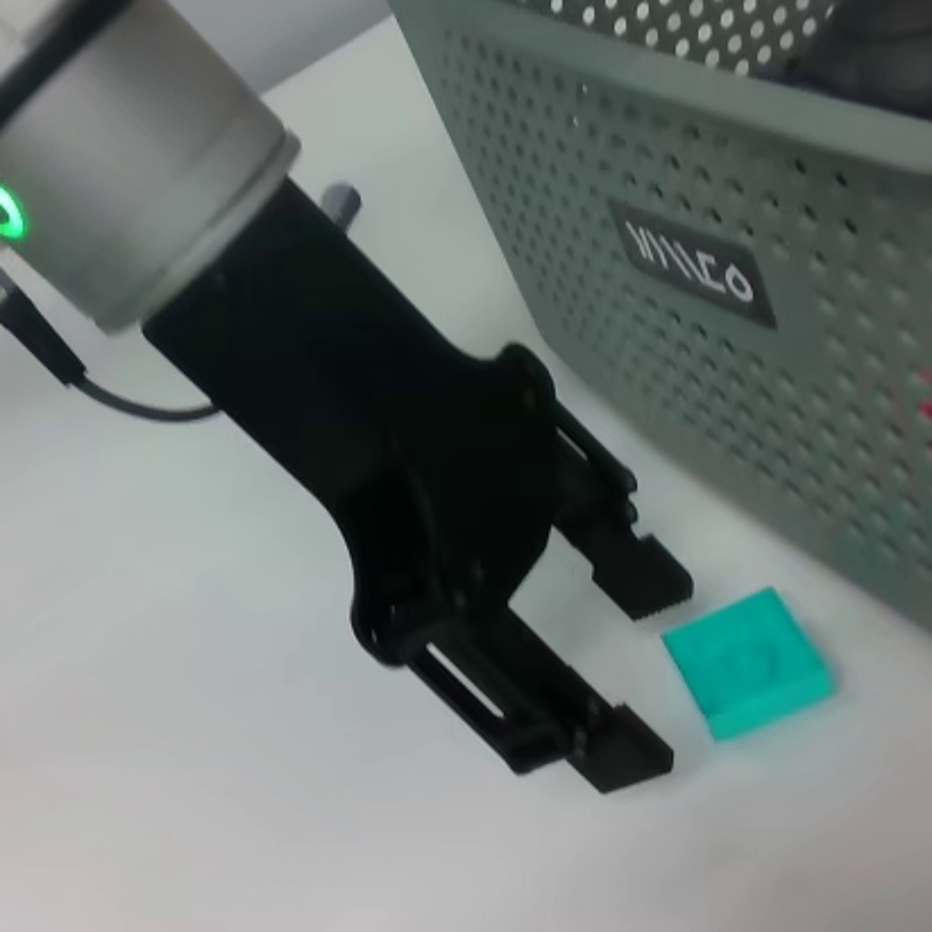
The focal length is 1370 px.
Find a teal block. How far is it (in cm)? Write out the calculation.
Location: (744, 661)
Edge pixels: (692, 693), (807, 635)
Span in the image = √((807 − 692)² + (693 − 635)²) = 129 px
Real span ≈ 3.1 cm
Distance from the camera = focal length × real span ÷ span in the image = 1370 × 3.1 ÷ 129 = 32.9 cm
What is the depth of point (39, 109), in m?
0.243
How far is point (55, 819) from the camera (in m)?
0.404
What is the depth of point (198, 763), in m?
0.397
